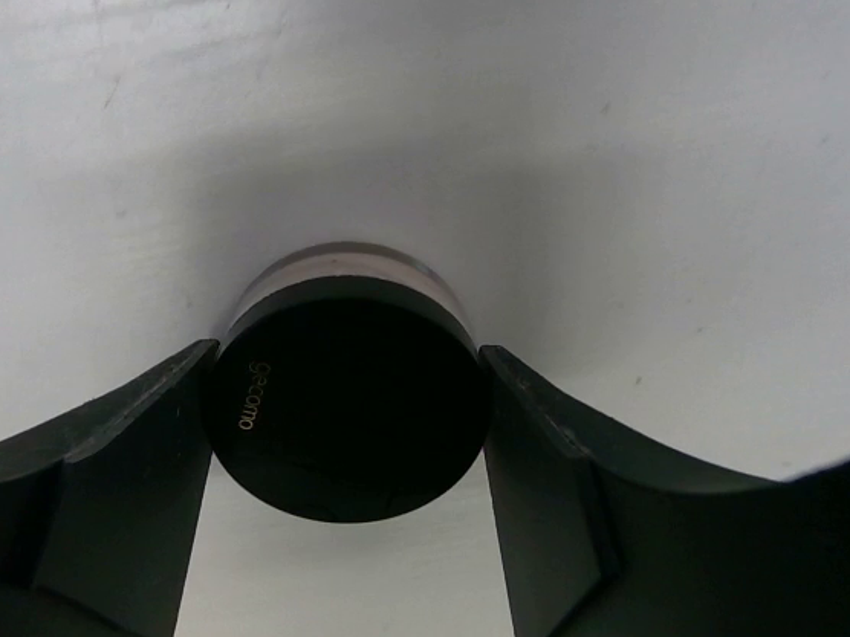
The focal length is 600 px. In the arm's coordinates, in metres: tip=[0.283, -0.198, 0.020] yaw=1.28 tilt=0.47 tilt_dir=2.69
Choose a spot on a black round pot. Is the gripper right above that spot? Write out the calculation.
Black round pot: pixel (349, 408)
Spot straight below the gripper: (350, 355)
Gap right in the picture ≈ -0.002 m
Gap up in the picture ≈ 0.002 m
Picture right, in the arm's axes = (cos(yaw), sin(yaw)) = (cos(1.28), sin(1.28)) = (0.287, 0.958)
Picture up, in the arm's axes = (-sin(yaw), cos(yaw)) = (-0.958, 0.287)
Move = gap right × picture right + gap up × picture up = -0.002 × (0.287, 0.958) + 0.002 × (-0.958, 0.287) = (-0.002, -0.001) m
New position = tip + move = (0.283, -0.198) + (-0.002, -0.001) = (0.281, -0.199) m
Length of the move = √((-0.002)² + (-0.001)²) = 0.002 m
Lined up (within 0.02 m)? 0.002 < 0.02, so yes
